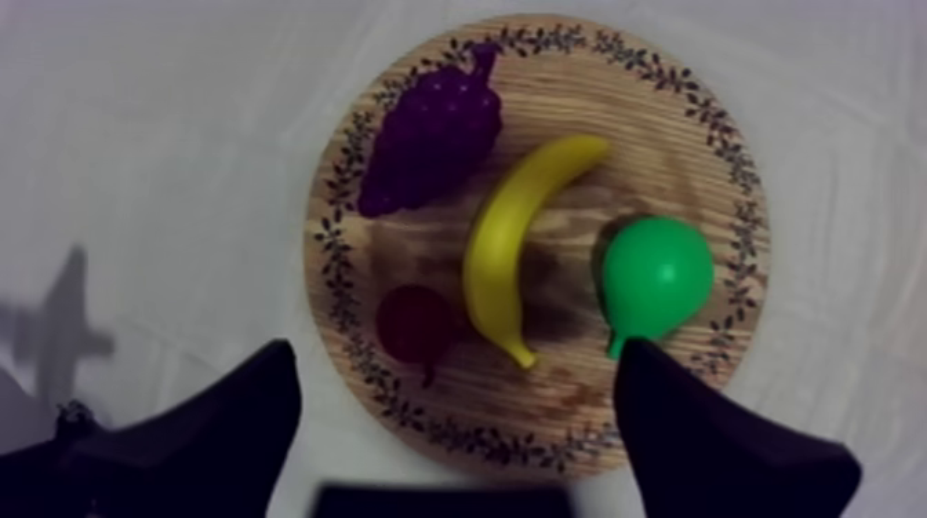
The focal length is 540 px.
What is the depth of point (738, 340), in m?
0.32
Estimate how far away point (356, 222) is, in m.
0.35
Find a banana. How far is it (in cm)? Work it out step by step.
Location: (567, 154)
Endpoints: (488, 339), (557, 139)
Apparent size = √((557 - 488)² + (339 - 139)²) = 212 px
True size ≈ 12.7 cm
Distance from the camera = focal length × true size / apparent size = 540 × 12.7 / 212 = 32.3 cm
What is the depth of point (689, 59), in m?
0.33
